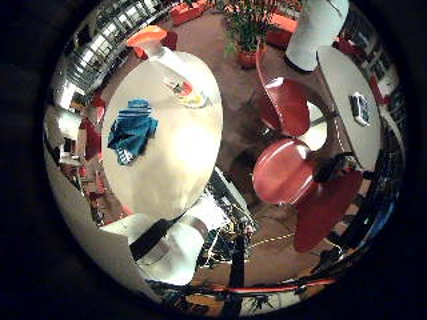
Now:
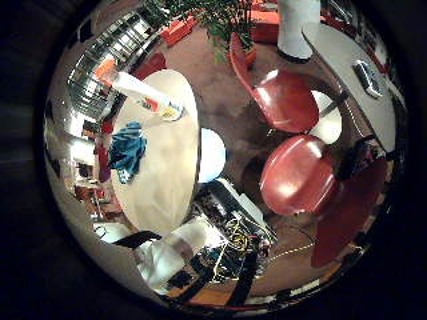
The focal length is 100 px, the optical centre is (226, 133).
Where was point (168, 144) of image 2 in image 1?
[186, 130]
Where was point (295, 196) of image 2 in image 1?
[280, 189]
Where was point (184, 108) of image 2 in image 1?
[208, 97]
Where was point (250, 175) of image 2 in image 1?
[238, 166]
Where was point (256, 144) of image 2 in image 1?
[247, 139]
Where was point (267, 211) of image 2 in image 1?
[250, 201]
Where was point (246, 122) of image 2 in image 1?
[242, 117]
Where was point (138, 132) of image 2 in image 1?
[147, 112]
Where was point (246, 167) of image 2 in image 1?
[235, 158]
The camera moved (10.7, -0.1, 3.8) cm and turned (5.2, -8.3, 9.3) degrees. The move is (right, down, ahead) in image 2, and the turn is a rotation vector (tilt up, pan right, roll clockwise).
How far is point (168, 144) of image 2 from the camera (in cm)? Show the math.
Match in image 1: (186, 130)
Lens distortion: too large to triangulate
Depth ≈ 30.3 cm
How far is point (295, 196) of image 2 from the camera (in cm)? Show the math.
Match in image 1: (280, 189)
Lens distortion: too large to triangulate
Depth ≈ 46.0 cm
